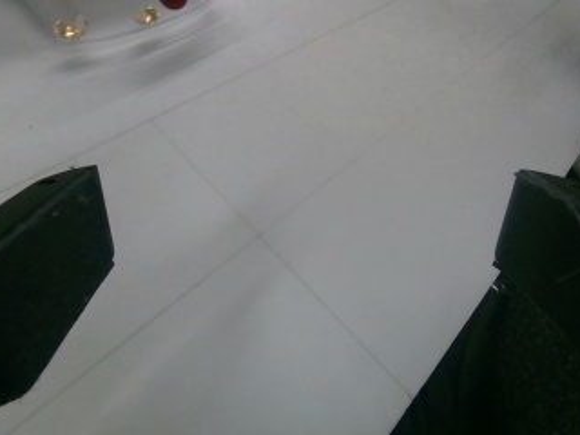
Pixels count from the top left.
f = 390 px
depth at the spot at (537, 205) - 3.0 inches.
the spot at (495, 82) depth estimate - 13.1 inches.
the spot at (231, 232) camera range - 7.9 inches.
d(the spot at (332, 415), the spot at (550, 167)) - 9.9 inches.
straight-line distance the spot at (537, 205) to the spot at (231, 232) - 5.8 inches.
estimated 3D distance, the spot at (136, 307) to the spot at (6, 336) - 4.6 inches.
